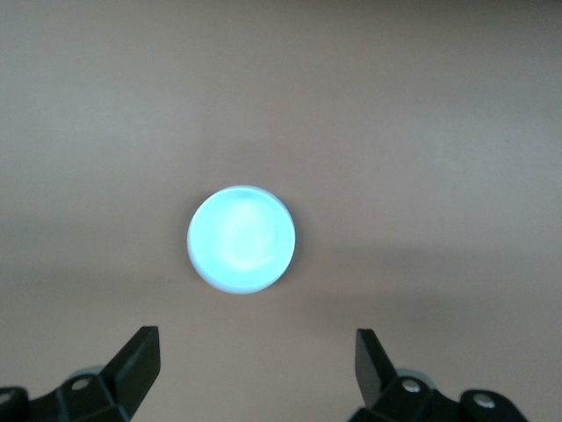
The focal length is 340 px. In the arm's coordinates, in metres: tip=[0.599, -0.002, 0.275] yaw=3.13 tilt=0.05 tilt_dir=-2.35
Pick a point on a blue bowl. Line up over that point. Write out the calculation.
Blue bowl: at (241, 237)
Spot straight below the gripper: (265, 244)
Offset right in the image ≈ -0.029 m
Offset up in the image ≈ 0.009 m
Image right, in the arm's axes = (cos(yaw), sin(yaw)) = (cos(3.13), sin(3.13)) = (-1.000, 0.012)
Image up, in the arm's axes = (-sin(yaw), cos(yaw)) = (-0.012, -1.000)
Move = offset right × image right + offset up × image up = -0.029 × (-1.000, 0.012) + 0.009 × (-0.012, -1.000) = (0.029, -0.009) m
New position = tip + move = (0.599, -0.002) + (0.029, -0.009) = (0.628, -0.011) m
Distance to move = √(0.029² + (-0.009)²) = 0.030 m
Lined up to begin with (within 0.02 m)? 0.030 ≥ 0.02, so no
